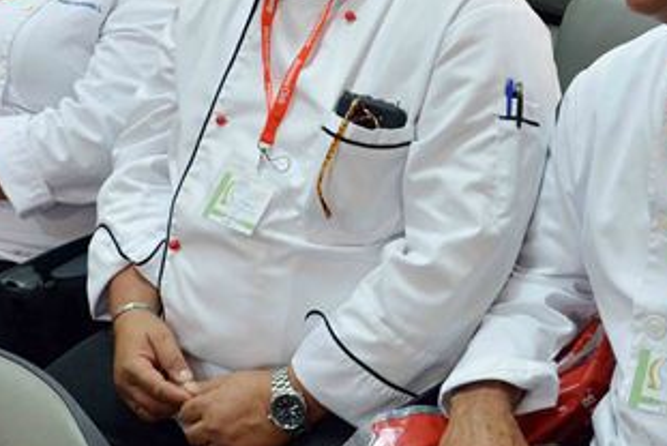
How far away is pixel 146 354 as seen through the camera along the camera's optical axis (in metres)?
1.90

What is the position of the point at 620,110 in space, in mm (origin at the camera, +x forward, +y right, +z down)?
(1667, 350, -138)

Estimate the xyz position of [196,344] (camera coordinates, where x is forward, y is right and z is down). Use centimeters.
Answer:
(194, -20, 17)

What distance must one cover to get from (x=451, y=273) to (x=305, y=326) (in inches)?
9.4

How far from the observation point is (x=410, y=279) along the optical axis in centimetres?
176

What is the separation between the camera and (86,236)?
2379mm

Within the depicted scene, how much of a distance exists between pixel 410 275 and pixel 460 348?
0.41ft

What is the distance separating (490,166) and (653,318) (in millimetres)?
313

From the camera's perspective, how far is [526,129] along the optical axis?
5.88 ft

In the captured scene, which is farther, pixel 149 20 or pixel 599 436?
pixel 149 20

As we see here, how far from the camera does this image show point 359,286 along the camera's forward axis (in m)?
1.82

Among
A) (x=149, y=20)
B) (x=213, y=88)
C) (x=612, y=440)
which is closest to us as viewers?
(x=612, y=440)

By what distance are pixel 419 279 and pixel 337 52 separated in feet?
1.15

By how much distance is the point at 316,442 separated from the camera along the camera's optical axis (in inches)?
70.9

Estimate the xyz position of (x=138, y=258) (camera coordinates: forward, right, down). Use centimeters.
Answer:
(203, -30, 5)

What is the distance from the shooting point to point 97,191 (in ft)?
7.88

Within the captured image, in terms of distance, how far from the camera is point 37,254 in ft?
7.81

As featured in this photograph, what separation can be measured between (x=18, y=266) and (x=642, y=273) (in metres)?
1.07

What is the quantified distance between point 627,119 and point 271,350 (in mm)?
586

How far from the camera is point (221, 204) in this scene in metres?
1.91

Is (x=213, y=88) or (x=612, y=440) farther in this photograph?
(x=213, y=88)

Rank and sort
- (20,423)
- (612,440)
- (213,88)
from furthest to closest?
(213,88) > (612,440) > (20,423)

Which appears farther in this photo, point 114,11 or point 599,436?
point 114,11
